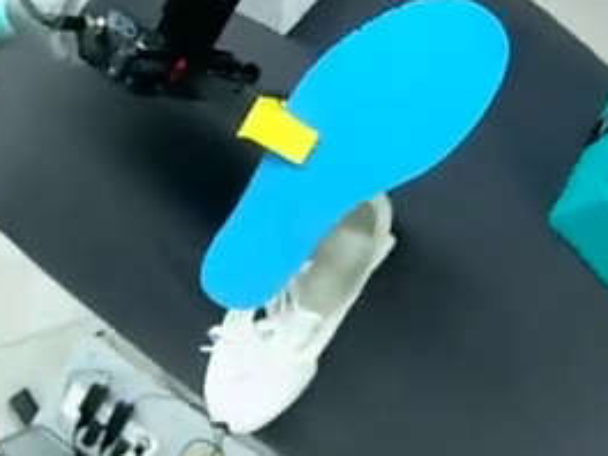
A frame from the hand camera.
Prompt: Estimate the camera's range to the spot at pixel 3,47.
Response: 33.0 cm

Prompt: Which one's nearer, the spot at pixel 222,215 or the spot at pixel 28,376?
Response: The spot at pixel 222,215

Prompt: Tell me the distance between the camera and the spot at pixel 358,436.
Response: 51.1 cm

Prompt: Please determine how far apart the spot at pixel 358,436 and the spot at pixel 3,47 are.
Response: 53.0 cm

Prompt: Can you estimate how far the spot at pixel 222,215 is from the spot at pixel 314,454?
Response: 29.3 cm

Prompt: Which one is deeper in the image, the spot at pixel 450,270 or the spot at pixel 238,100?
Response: The spot at pixel 450,270

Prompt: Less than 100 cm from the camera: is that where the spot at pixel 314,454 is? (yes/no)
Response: Yes

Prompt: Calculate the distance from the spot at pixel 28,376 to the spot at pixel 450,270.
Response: 124.3 cm

